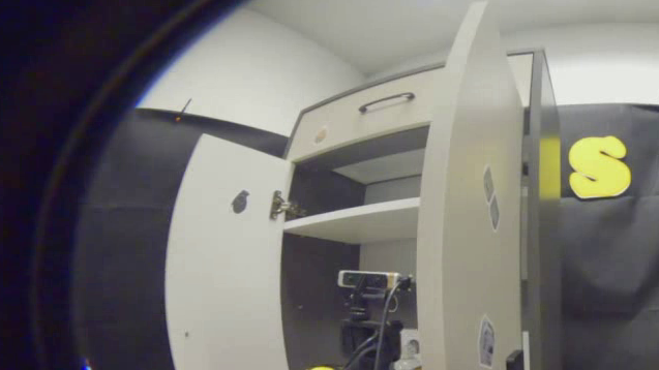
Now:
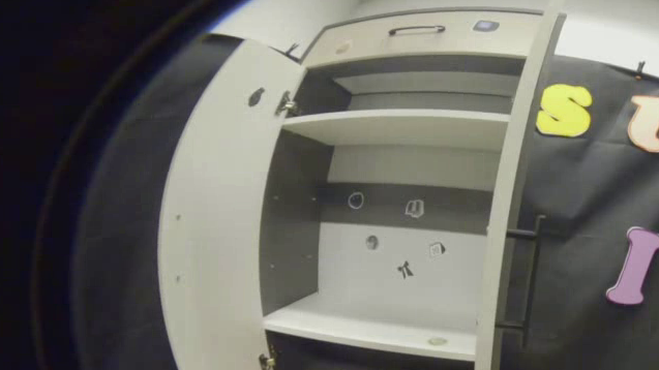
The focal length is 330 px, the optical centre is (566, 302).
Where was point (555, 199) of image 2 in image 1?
[611, 273]
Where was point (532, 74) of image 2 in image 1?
[439, 143]
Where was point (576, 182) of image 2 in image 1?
[631, 248]
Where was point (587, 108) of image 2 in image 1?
[622, 159]
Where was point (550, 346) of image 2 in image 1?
out of view
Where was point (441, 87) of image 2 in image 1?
hidden
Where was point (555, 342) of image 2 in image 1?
out of view
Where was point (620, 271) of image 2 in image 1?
out of view
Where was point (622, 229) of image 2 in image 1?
out of view
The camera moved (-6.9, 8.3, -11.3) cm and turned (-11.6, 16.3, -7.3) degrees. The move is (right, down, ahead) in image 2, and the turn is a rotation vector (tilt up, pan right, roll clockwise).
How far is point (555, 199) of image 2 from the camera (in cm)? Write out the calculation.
Match in image 1: (611, 273)
Lens distortion: too large to triangulate
Estimated depth ≈ 99.9 cm
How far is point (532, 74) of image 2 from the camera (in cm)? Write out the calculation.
Match in image 1: (439, 143)
Lens distortion: too large to triangulate
Estimated depth ≈ 22.7 cm
